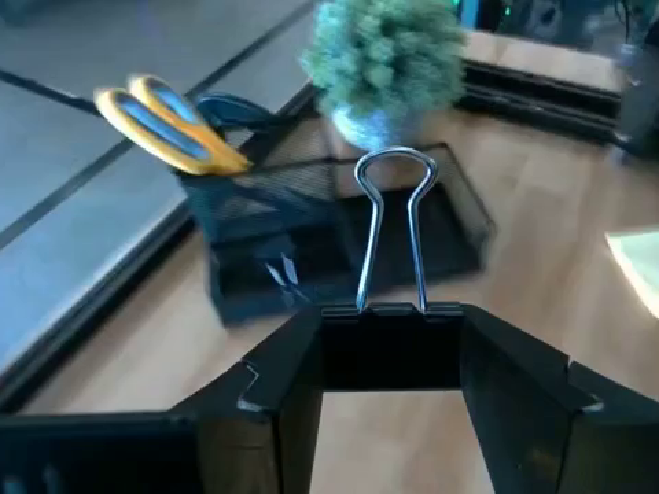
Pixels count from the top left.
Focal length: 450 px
Query: I'm wondering how far the surface at [107, 213] is from the black binder clip @ [390, 360]. (in meters)
Result: 1.791 m.
Query: Is the surface at [472, 435] or is the black binder clip @ [390, 360] the farther one from the camera?
Result: The surface at [472, 435].
Query: Does the surface at [468, 428] appear closer to the camera than the surface at [494, 328] in this picture?
Result: No.
Query: Which of the surface at [256, 251] and the surface at [569, 416] is at the front, depth-wise?
Result: The surface at [569, 416].
Query: How long would a straight line from the surface at [468, 428] to the surface at [494, 328] be? (in meters)
Result: 0.216 m.
Query: Between the surface at [569, 416] and the surface at [472, 435], how far is it? (in meters)
Result: 0.239 m.
Query: The surface at [107, 213] — depth? (in meters)
Result: 1.684 m.
